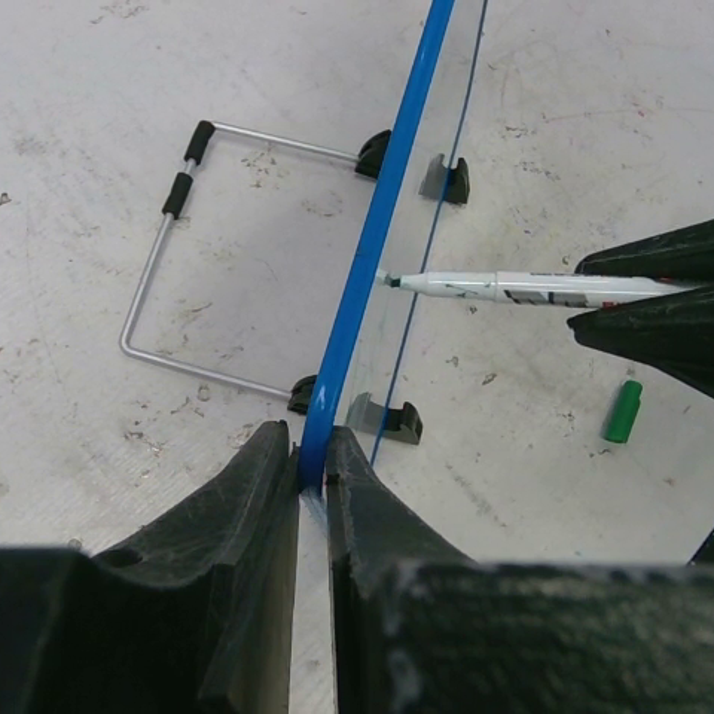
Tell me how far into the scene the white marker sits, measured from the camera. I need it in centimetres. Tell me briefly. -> Depth: 19.6 cm.
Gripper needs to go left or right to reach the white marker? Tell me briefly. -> Going by the photo, right.
